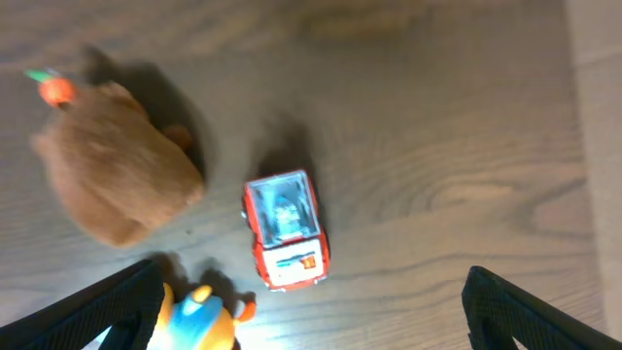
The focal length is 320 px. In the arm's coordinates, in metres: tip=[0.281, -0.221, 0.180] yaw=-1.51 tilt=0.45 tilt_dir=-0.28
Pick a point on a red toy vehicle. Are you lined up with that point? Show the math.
Red toy vehicle: pixel (279, 203)
Where the gripper would land: (279, 224)
Gap right in the image: about 0.000 m
Gap up in the image: about 0.014 m
Image right, in the arm's axes = (cos(yaw), sin(yaw)) = (cos(-1.51), sin(-1.51)) = (0.061, -0.998)
Image up, in the arm's axes = (-sin(yaw), cos(yaw)) = (0.998, 0.061)
Move = gap right * image right + gap up * image up = 0.000 * (0.061, -0.998) + 0.014 * (0.998, 0.061) = (0.014, 0.001) m
Target = tip + move = (0.281, -0.221) + (0.014, 0.001) = (0.295, -0.220) m
Distance to move = sqrt(0.014^2 + 0.001^2) = 0.014 m
Lined up (within 0.02 m)? 0.014 < 0.02, so yes
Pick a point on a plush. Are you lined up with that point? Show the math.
Plush: pixel (123, 176)
Where the gripper would land: (279, 224)
Gap right in the image: about -0.099 m
Gap up in the image: about 0.031 m
Image right, in the arm's axes = (cos(yaw), sin(yaw)) = (cos(-1.51), sin(-1.51)) = (0.061, -0.998)
Image up, in the arm's axes = (-sin(yaw), cos(yaw)) = (0.998, 0.061)
Move = gap right * image right + gap up * image up = -0.099 * (0.061, -0.998) + 0.031 * (0.998, 0.061) = (0.025, 0.101) m
Target = tip + move = (0.281, -0.221) + (0.025, 0.101) = (0.306, -0.120) m
Distance to move = sqrt(0.025^2 + 0.101^2) = 0.104 m
Lined up (within 0.02 m)? 0.104 >= 0.02, so no
